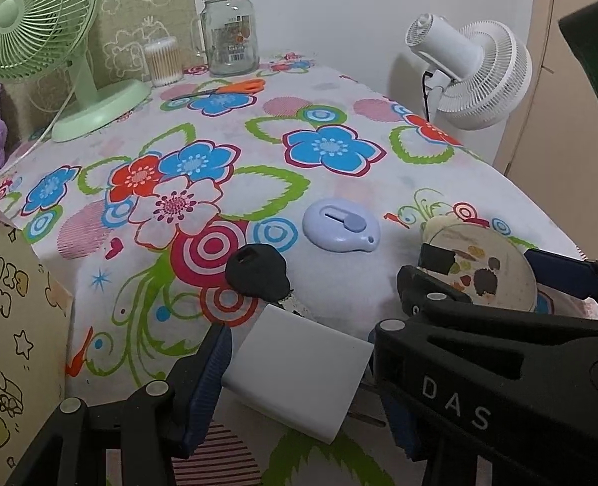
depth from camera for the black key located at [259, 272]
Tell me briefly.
6.2 inches, roughly.
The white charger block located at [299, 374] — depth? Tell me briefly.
Roughly 3.9 inches from the viewpoint.
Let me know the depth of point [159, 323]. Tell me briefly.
That's 5.6 inches.
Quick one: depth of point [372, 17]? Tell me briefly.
The depth is 21.2 inches.
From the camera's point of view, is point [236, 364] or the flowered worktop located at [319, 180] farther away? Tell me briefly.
It's the flowered worktop located at [319, 180].
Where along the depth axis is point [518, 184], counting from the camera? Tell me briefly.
38.8 inches.
